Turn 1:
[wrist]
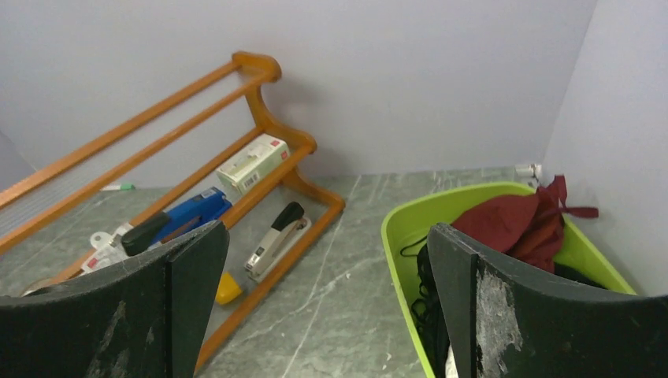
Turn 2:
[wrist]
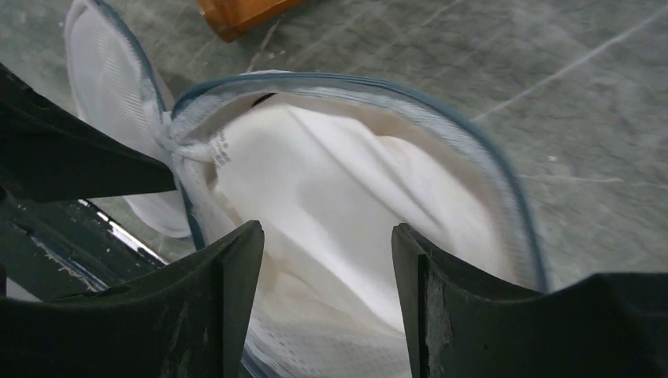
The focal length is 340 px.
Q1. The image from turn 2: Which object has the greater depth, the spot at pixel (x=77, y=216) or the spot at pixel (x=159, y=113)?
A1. The farther one is the spot at pixel (x=77, y=216).

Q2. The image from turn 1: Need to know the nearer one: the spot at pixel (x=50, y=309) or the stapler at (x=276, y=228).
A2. The nearer one is the spot at pixel (x=50, y=309).

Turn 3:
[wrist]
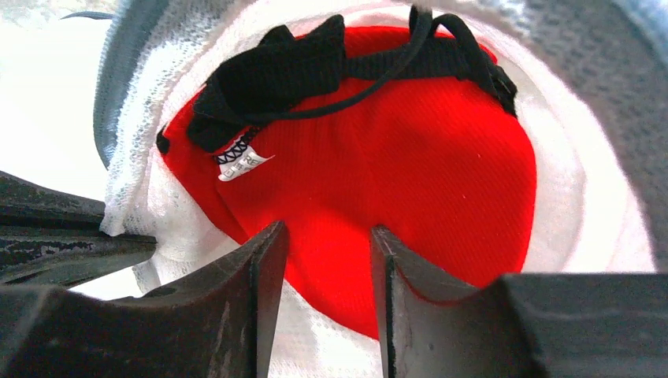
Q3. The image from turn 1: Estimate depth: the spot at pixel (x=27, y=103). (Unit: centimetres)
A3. About 71.4cm.

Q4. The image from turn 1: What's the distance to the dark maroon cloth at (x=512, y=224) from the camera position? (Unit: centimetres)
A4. The depth is 48.8cm.

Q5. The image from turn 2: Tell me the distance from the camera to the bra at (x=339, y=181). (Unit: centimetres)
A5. Looks like 17.2cm.

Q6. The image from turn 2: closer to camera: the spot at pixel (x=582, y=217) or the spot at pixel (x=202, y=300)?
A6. The spot at pixel (x=202, y=300) is closer.

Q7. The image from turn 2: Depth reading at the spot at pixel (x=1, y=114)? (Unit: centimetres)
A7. Looks like 12.1cm.

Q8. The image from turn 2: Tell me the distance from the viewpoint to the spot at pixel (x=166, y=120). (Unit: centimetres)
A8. It's roughly 17.4cm from the lens.

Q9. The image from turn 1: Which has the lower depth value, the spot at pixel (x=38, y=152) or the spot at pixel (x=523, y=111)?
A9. Going with the spot at pixel (x=523, y=111).

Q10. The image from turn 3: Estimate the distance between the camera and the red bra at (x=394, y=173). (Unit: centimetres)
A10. Approximately 15.2cm.

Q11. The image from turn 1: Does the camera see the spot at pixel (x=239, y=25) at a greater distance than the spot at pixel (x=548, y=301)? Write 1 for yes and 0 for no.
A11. 1

